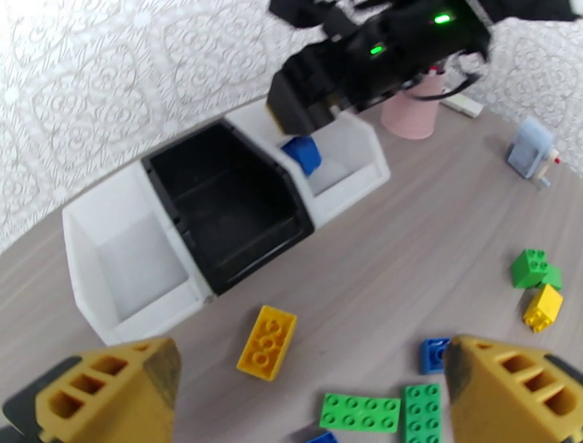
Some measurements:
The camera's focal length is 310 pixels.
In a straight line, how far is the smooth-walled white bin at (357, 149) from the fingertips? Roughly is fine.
31 centimeters

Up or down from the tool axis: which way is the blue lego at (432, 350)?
down

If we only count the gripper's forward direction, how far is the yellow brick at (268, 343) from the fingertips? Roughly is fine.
11 centimeters

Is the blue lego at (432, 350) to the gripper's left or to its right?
right

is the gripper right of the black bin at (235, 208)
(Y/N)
Y

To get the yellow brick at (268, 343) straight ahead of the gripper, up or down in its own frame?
down

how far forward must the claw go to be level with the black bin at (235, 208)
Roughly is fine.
27 centimeters

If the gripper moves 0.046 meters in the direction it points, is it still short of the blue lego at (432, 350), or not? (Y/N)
Y

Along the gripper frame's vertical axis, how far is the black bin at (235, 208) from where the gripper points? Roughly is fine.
8 centimeters down

